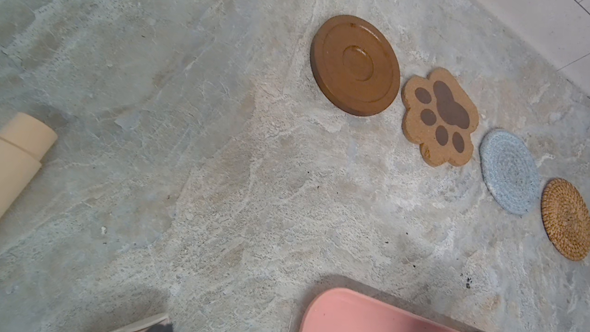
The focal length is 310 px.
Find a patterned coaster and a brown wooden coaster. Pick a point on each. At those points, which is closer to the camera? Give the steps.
Patterned coaster: pixel (511, 177), depth ≈ 41.1 cm
Brown wooden coaster: pixel (353, 61), depth ≈ 34.7 cm
Compare the depths: 34.7 < 41.1
Closer: brown wooden coaster
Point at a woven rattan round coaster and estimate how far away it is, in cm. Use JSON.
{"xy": [564, 208], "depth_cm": 44.6}
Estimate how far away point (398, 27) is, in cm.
39.8
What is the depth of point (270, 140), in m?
0.29
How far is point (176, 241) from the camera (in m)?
0.24
